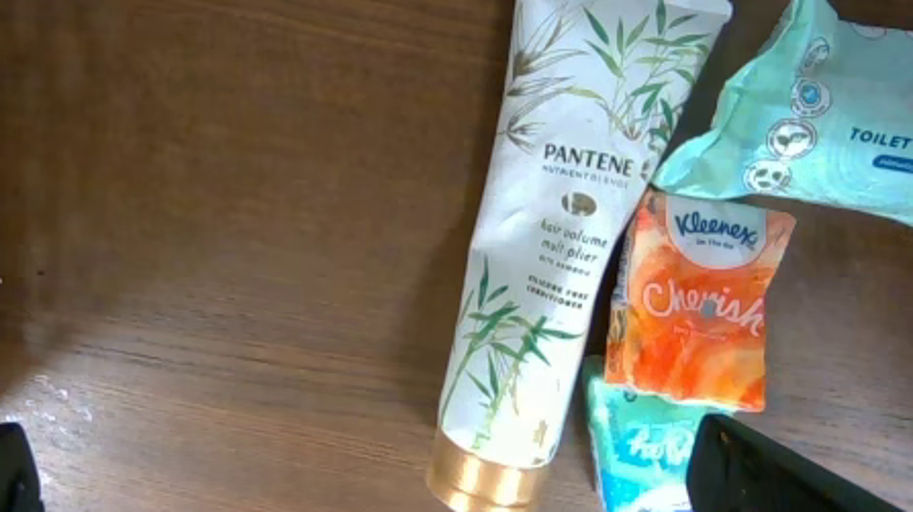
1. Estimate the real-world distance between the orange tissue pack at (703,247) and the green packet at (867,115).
6.5 centimetres.
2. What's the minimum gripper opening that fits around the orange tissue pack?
5.0 centimetres.
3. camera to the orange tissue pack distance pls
23.8 centimetres.
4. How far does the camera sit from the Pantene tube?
23.4 centimetres.
